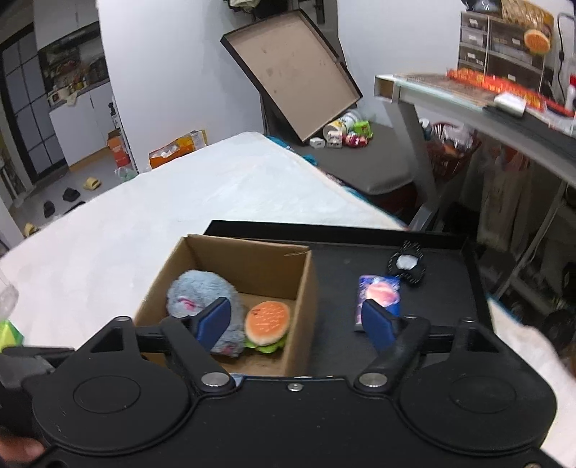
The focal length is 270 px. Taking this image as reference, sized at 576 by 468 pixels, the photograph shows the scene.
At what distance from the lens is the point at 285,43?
0.703 metres

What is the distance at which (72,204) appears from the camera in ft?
4.961

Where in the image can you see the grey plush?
(194, 292)

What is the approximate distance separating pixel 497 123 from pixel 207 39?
160.4 cm

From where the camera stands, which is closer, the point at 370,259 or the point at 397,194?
the point at 370,259

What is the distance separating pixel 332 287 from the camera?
0.352 metres

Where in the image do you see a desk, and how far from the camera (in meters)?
(486,104), 0.260 meters

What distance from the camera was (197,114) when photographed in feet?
4.734

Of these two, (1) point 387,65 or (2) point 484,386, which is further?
(1) point 387,65

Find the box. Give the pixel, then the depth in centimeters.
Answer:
(252, 252), 29.0 centimeters

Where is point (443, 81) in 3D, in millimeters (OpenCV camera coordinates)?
(262, -275, 361)

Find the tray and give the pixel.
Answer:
[450,306]

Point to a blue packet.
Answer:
(378,293)

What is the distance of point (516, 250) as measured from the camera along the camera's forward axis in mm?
503

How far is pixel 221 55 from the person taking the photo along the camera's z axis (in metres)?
1.316

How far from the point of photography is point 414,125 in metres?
0.424

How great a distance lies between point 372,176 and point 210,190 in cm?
37.2

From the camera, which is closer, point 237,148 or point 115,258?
point 115,258

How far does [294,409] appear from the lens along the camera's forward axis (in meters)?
0.048

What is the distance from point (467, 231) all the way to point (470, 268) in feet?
1.490

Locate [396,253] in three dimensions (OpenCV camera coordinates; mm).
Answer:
(144, 22, 363)

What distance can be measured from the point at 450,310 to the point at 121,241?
1.920ft
